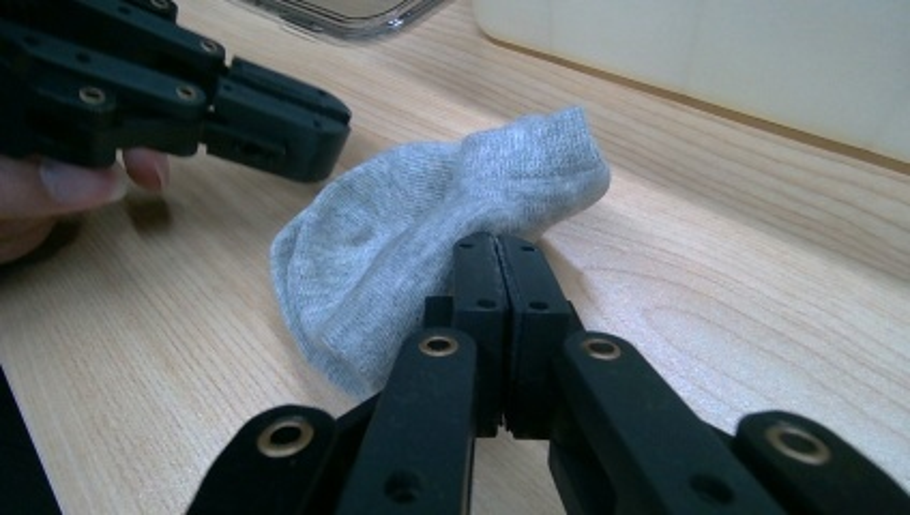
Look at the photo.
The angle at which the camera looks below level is 52 deg.
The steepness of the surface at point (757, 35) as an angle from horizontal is 87 deg.
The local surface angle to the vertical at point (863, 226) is 90 deg.
